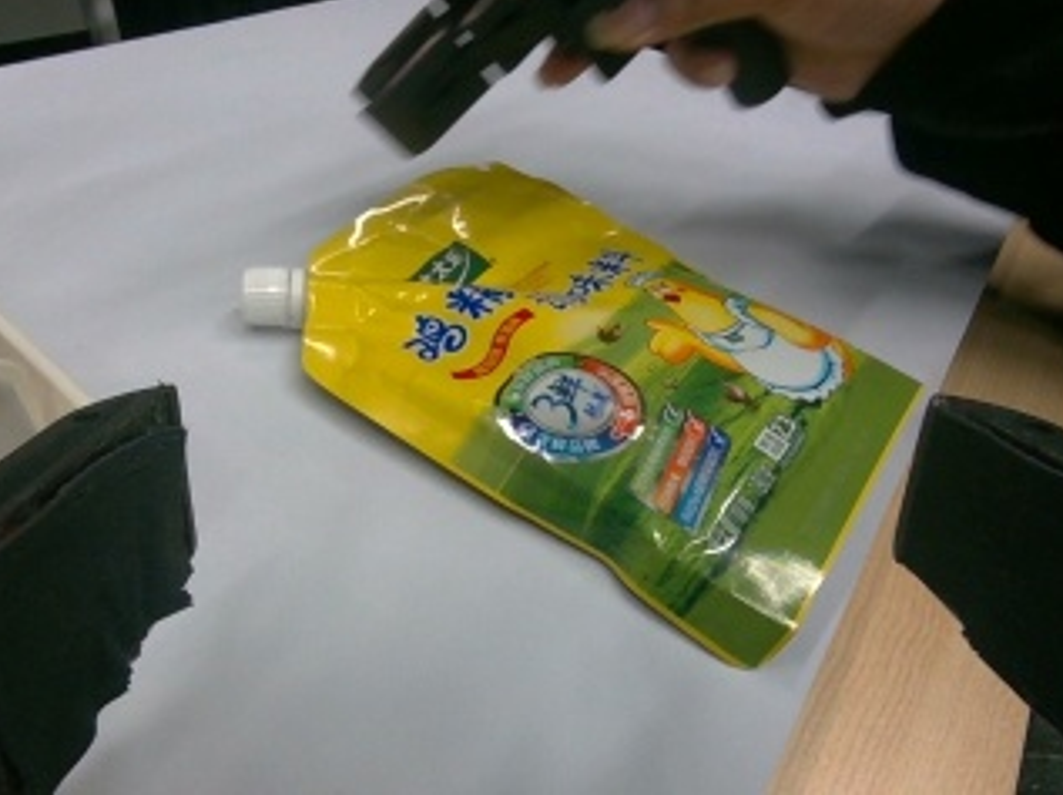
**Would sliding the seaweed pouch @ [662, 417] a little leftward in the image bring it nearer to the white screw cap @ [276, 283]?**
yes

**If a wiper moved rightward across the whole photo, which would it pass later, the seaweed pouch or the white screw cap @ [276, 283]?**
the seaweed pouch

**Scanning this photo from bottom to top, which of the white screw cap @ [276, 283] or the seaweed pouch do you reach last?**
the white screw cap

